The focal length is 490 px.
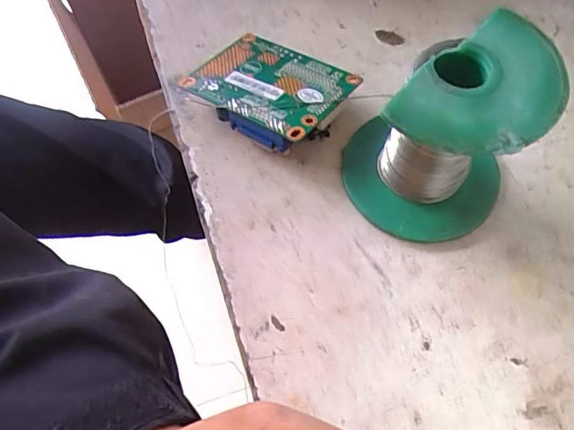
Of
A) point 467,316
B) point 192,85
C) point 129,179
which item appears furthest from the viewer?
point 129,179

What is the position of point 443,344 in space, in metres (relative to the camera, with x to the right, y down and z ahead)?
(0.060, 0.050, 0.185)

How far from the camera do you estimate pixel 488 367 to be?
7.10 inches

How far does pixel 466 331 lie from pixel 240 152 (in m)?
0.12

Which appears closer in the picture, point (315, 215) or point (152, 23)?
point (315, 215)

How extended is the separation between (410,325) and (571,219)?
88mm

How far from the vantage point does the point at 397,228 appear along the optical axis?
205mm

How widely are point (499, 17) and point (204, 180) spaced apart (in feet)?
0.44

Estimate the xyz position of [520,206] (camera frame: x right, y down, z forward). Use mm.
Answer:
(104, -4, 213)

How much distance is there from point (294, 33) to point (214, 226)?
11.8 centimetres

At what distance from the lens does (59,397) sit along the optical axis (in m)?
0.16

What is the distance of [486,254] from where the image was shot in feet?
0.66

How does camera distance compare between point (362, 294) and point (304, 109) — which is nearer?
point (362, 294)

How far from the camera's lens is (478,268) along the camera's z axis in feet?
0.66

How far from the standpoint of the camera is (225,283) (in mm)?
200

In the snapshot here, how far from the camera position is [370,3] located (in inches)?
10.71

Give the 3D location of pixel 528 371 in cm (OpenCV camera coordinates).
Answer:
(9.2, 5.9, 17.9)

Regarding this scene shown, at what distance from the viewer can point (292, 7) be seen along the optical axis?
26.9cm

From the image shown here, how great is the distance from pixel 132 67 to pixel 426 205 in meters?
0.72

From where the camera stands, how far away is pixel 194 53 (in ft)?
0.84

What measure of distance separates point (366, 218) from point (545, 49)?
0.09m

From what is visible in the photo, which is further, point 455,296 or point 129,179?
point 129,179

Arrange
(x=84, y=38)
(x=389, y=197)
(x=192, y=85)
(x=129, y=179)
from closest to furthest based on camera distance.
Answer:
1. (x=389, y=197)
2. (x=192, y=85)
3. (x=129, y=179)
4. (x=84, y=38)
